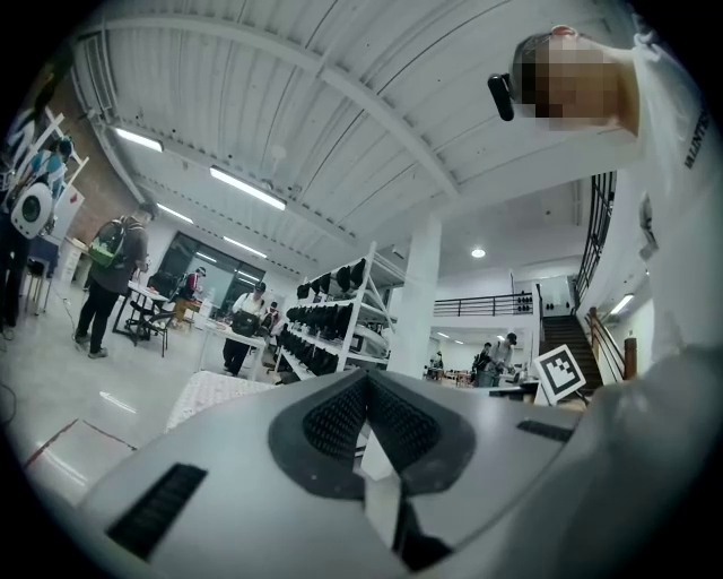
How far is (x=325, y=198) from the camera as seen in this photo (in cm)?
238.0

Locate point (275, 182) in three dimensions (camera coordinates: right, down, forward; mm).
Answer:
(-1357, -1596, 2193)

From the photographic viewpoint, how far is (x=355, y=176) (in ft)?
6.253

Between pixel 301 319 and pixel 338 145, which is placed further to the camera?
pixel 301 319

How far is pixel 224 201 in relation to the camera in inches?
109.62

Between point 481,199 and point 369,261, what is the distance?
135.1 cm

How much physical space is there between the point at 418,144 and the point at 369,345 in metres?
1.819

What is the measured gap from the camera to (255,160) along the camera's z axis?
70.76 inches

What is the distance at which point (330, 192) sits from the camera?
225.7 centimetres

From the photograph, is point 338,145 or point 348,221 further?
point 348,221

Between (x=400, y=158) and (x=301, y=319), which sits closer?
(x=400, y=158)

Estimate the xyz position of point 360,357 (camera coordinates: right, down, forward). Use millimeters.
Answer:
(-25, 576, 1325)

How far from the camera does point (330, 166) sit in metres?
1.825

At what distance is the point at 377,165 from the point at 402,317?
1673mm

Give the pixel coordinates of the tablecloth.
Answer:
(215,395)

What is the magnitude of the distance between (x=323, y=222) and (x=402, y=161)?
1.683m

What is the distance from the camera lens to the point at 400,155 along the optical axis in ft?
4.930

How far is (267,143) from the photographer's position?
1.539 m
